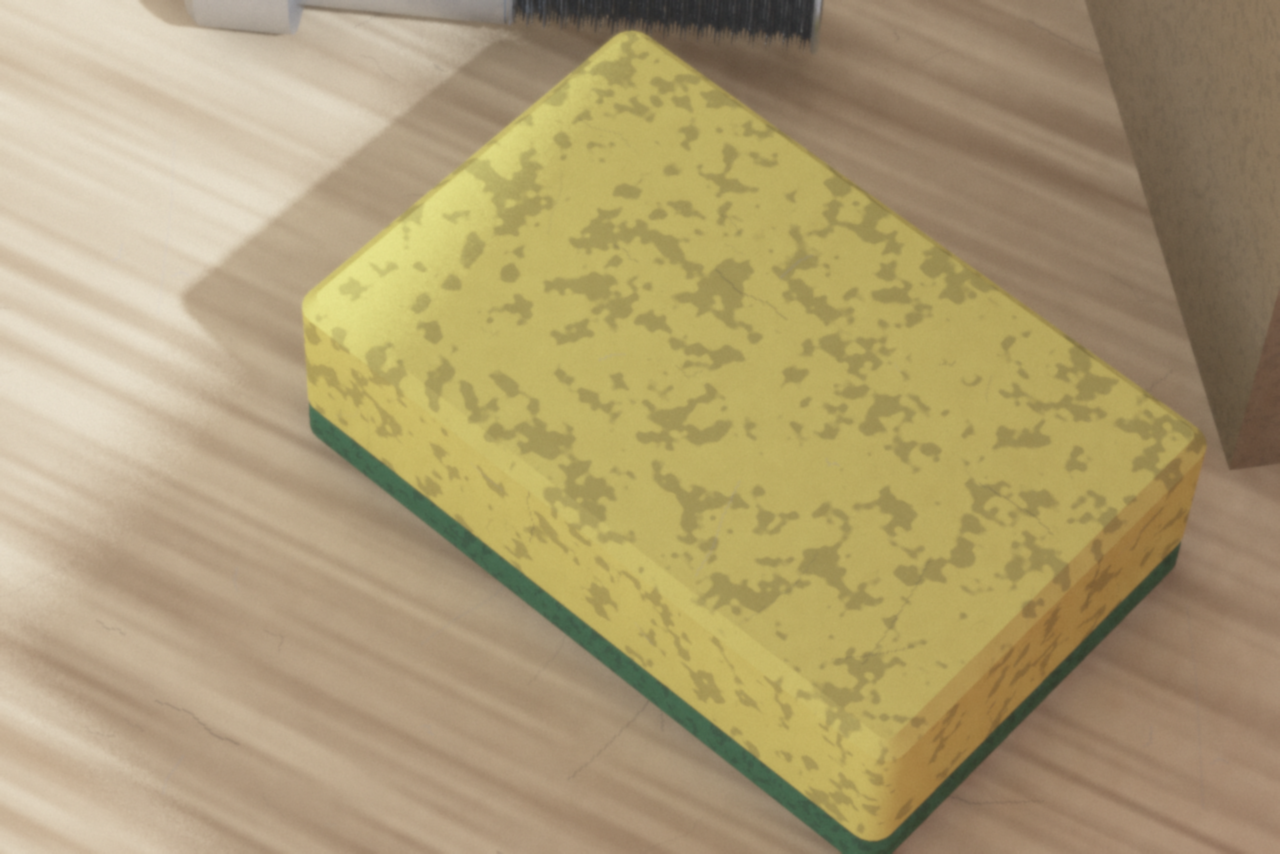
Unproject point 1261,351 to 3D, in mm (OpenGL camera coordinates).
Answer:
(84, 10, -543)

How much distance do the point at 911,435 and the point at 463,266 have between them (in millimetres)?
65

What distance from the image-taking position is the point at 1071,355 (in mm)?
539

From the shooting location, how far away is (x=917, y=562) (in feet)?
1.706

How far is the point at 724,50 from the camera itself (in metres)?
0.607

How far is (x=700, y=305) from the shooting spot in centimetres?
54.2

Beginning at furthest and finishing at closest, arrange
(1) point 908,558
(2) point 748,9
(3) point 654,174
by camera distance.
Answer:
1. (2) point 748,9
2. (3) point 654,174
3. (1) point 908,558

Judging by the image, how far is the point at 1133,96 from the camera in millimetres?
593

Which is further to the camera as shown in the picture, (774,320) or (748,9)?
(748,9)

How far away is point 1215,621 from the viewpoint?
55.3 centimetres

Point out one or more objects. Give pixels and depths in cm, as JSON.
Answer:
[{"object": "sponge", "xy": [750, 439], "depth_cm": 53.0}]

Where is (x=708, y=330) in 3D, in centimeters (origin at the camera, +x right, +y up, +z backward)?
(0.9, 1.3, -54.0)

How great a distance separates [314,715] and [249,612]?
19 mm

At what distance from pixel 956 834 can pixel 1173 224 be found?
10.2 cm

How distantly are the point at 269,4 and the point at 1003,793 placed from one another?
0.160 m

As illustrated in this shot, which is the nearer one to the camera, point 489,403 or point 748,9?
point 489,403

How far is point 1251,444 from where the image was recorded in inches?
22.14

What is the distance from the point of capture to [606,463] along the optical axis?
52.7 centimetres
